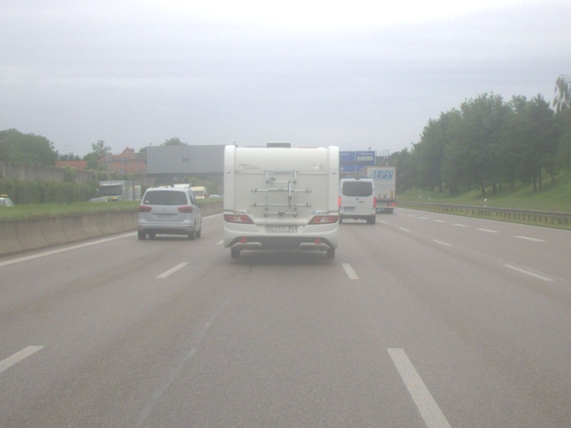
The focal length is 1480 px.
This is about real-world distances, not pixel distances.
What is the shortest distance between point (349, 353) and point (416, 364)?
1016mm

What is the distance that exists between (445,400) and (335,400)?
83 cm

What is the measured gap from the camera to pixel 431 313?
1873cm

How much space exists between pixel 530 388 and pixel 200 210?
1359 inches

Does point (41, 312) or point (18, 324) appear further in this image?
point (41, 312)

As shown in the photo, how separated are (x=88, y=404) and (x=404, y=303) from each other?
33.7 feet

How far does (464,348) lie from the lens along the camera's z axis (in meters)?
14.7

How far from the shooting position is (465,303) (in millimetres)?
20569

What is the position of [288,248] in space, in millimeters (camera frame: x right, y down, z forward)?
(64, 769, 32983)

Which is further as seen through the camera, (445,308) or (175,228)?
(175,228)

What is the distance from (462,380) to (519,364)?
149 centimetres

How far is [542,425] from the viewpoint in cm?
986

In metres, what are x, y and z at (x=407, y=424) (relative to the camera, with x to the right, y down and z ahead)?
(0.81, 1.39, 9.81)

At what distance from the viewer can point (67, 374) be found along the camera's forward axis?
40.2ft

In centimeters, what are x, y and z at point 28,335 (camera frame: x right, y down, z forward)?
(-271, 127, 1561)

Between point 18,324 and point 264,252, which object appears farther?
point 264,252

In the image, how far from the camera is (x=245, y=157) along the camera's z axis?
30.1m

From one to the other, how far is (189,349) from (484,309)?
6.04 metres

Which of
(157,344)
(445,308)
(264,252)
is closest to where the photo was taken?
(157,344)

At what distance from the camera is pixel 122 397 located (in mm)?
11029

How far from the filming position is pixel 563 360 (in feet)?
45.2

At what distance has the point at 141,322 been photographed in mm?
17743

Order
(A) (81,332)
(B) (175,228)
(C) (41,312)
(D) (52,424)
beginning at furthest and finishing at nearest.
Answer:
(B) (175,228) > (C) (41,312) > (A) (81,332) > (D) (52,424)
